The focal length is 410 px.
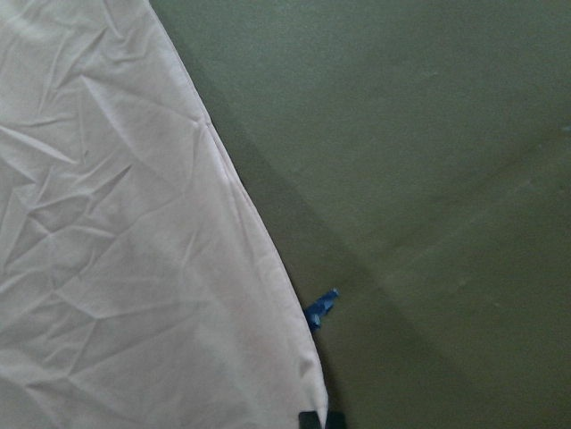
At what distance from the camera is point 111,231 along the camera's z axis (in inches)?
8.13

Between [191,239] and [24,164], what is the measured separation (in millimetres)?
104

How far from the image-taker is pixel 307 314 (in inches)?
7.09

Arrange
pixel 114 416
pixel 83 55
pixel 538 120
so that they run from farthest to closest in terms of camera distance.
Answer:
pixel 83 55
pixel 114 416
pixel 538 120

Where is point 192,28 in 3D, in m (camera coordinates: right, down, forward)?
(-0.048, -0.094, 0.209)

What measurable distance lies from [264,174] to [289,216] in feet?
0.076

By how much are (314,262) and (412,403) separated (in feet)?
0.232

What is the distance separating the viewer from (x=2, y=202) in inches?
8.60

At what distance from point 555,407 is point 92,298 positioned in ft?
0.687

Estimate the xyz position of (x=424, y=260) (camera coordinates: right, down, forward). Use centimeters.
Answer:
(5.8, 2.0, 17.5)

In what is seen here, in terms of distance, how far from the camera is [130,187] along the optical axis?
20.7 centimetres

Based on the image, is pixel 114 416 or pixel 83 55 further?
pixel 83 55

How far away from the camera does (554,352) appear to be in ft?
0.536

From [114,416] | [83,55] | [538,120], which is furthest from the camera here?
[83,55]

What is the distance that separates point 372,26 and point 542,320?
0.146 meters

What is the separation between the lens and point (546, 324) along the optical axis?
16.5cm

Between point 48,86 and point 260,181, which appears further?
point 48,86

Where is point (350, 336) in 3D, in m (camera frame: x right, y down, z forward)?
(0.027, 0.053, 0.178)

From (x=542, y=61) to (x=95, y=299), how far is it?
0.760 ft

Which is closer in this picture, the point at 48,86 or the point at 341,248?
the point at 341,248

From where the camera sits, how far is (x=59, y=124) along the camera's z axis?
21.8 centimetres

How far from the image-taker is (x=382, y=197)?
0.595ft

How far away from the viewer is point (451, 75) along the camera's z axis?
0.181 meters
